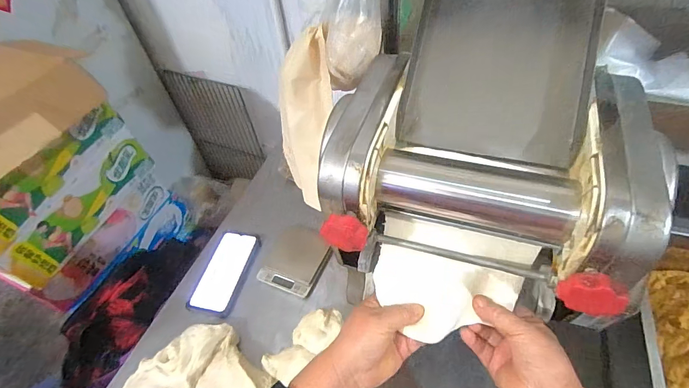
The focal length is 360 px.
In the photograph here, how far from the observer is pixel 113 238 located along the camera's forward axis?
33.75 inches

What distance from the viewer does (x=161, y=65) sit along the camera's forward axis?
3.649 ft

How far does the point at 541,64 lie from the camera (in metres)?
0.404

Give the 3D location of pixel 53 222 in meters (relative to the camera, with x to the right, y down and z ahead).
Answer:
(-0.555, 0.055, 0.695)

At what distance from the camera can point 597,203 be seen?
0.285m

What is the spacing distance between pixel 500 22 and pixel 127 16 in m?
1.029

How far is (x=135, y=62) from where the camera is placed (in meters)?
1.051

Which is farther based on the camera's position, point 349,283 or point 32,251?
point 32,251

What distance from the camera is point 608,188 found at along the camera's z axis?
285mm

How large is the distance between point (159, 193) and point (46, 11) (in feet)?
1.558

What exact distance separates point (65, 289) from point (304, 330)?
22.50 inches

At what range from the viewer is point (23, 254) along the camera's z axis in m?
0.663

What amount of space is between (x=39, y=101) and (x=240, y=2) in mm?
490

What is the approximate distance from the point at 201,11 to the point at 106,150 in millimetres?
441

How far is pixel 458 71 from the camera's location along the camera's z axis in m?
0.430

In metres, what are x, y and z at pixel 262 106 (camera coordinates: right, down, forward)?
(-0.247, -0.263, 1.096)

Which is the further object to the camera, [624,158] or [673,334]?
[673,334]

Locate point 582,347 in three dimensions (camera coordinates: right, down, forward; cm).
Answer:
(35.8, 23.2, 54.8)

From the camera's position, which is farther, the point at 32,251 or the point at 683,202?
the point at 683,202

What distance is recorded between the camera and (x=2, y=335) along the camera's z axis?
163.6 centimetres

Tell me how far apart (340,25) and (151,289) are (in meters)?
0.892

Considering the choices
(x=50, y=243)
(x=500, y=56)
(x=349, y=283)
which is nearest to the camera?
(x=500, y=56)

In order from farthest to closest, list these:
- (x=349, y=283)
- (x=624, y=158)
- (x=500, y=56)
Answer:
(x=349, y=283) > (x=500, y=56) > (x=624, y=158)
